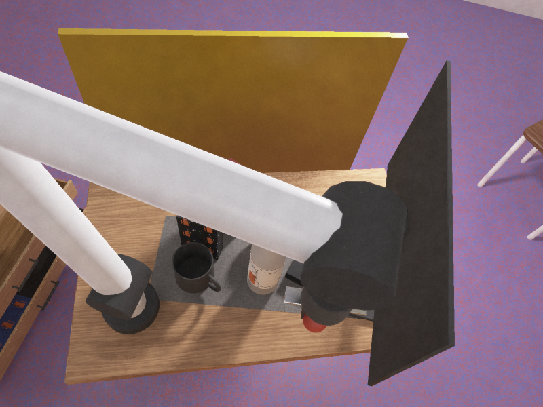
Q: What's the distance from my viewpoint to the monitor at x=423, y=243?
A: about 27 inches
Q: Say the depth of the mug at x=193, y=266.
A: about 39 inches
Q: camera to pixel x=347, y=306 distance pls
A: about 17 inches
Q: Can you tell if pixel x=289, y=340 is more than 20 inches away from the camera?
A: yep
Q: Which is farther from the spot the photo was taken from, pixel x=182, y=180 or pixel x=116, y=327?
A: pixel x=116, y=327
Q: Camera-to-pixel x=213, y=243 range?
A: about 37 inches
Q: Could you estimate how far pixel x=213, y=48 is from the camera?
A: about 40 inches
